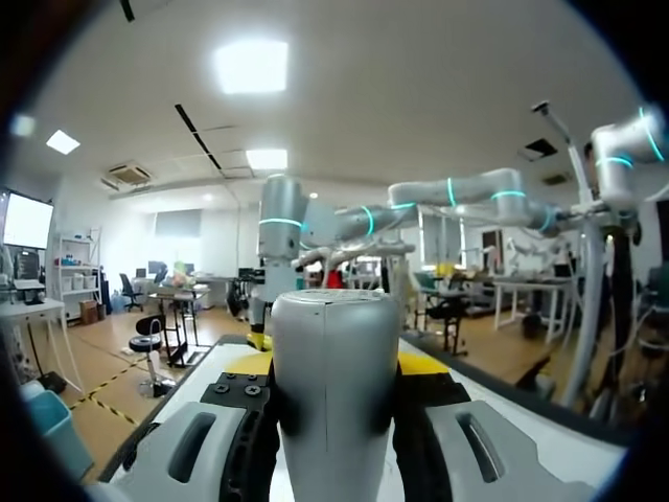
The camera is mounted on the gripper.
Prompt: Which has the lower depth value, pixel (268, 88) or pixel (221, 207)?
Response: Pixel (268, 88) is the nearer one.

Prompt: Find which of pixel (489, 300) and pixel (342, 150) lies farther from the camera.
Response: Pixel (489, 300), I'd say.

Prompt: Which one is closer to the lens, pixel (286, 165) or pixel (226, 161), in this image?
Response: Should be pixel (226, 161).

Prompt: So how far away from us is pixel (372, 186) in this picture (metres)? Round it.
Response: I'd estimate 4.2 m.

